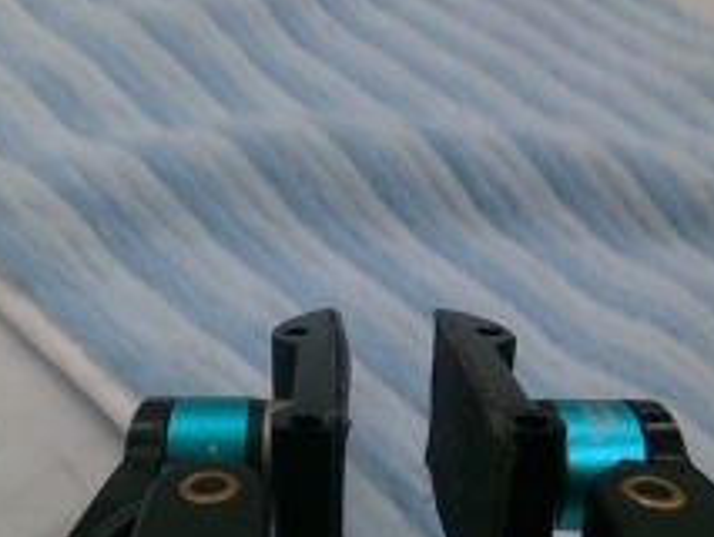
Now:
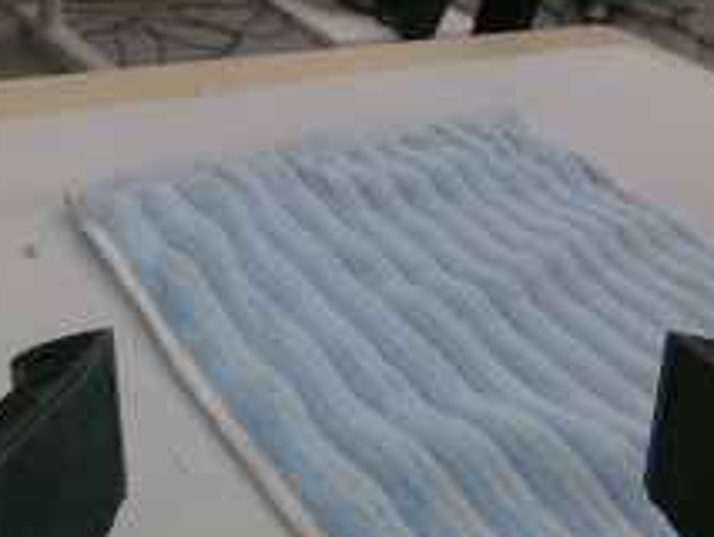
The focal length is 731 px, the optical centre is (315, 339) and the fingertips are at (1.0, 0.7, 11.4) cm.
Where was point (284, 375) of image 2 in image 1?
out of view
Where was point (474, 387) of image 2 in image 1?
[228, 107]
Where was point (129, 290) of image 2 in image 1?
out of view
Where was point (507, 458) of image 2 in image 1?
[256, 166]
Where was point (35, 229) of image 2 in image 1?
out of view
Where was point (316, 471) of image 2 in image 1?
out of view
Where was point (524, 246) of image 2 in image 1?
out of view
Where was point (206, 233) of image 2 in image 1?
out of view
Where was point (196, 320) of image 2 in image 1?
out of view
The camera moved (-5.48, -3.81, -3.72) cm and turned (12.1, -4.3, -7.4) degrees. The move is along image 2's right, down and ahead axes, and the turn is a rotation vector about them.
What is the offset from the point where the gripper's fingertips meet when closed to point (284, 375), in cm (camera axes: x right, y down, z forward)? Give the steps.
In image 1: out of view, so can't triangulate
Depth by eye ≈ 22.6 cm
Right of the camera = (x − centre x) × depth ÷ focal length = (284 − 315) × 22.6 ÷ 731 = -1.0 cm
Down from the camera = (y − centre y) × depth ÷ focal length = (375 − 339) × 22.6 ÷ 731 = 1.1 cm
Offset = (right, down, depth) − fingertips = (-1.0, 1.1, 22.6) − (1.0, 0.7, 11.4) = (-2.0, 0.4, 11.2) cm
Between the fingers? no
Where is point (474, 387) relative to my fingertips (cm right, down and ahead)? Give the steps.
In image 1: (228, 107)
Lens distortion: small
Corrected for the turn = (228, 107) rotated by (-12.1, 4.3, 7.4) degrees = (305, 264)
Shift in x = 305 − 474 = -169 px
Pixels from centre = 305 − 315 = -10 px
Depth = (focal length × move right − pixels from centre × move ahead) ÷ shift = (731 × (-5.48) − (-10) × (-3.72)) ÷ (-169) = (-4005.88 − 37.2) ÷ (-169) = -4043.08 ÷ (-169) = 23.9 cm
Right of the camera = (x − centre x) × depth ÷ focal length = (474 − 315) × 23.9 ÷ 731 = 5.2 cm
Down from the camera = (y − centre y) × depth ÷ focal length = (387 − 339) × 23.9 ÷ 731 = 1.6 cm
Offset = (right, down, depth) − fingertips = (5.2, 1.6, 23.9) − (1.0, 0.7, 11.4) = (4.2, 0.9, 12.5) cm
Between the fingers? no
